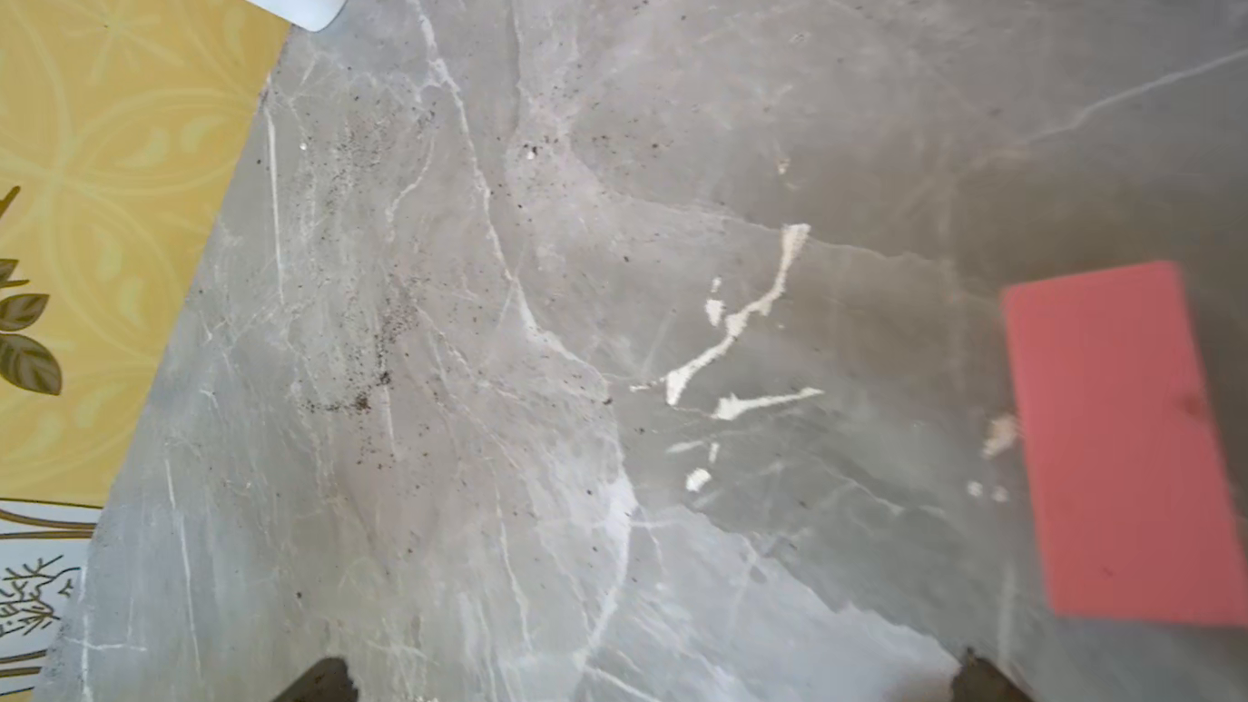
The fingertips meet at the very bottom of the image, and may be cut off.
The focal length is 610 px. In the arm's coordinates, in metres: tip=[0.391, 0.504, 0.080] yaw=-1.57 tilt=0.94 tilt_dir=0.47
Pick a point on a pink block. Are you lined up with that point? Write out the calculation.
Pink block: pixel (1128, 446)
Going straight down, the gripper lands at: (785, 652)
Error right in the picture ≈ 0.072 m
Error up in the picture ≈ 0.038 m
Picture right, in the arm's axes = (cos(yaw), sin(yaw)) = (cos(-1.57), sin(-1.57)) = (0.001, -1.000)
Picture up, in the arm's axes = (-sin(yaw), cos(yaw)) = (1.000, 0.001)
Move = error right × picture right + error up × picture up = 0.072 × (0.001, -1.000) + 0.038 × (1.000, 0.001) = (0.038, -0.072) m
Target = tip + move = (0.391, 0.504) + (0.038, -0.072) = (0.429, 0.432) m
Distance to move = √(0.038² + (-0.072)²) = 0.081 m
Lined up (within 0.02 m)? 0.081 ≥ 0.02, so no
